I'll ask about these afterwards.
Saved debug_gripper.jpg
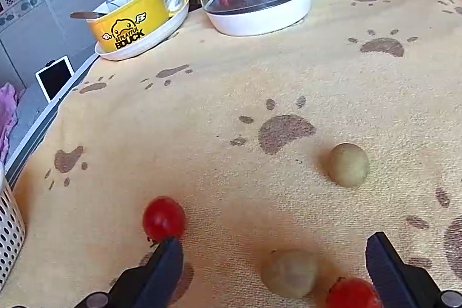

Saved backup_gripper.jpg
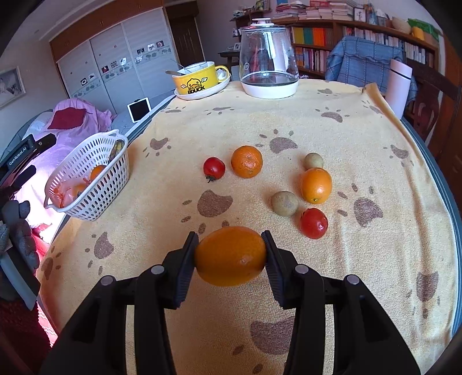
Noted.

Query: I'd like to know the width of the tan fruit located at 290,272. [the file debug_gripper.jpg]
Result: 1 inch
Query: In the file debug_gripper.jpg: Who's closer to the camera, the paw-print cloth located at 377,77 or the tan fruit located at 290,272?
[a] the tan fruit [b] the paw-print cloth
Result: [a] the tan fruit
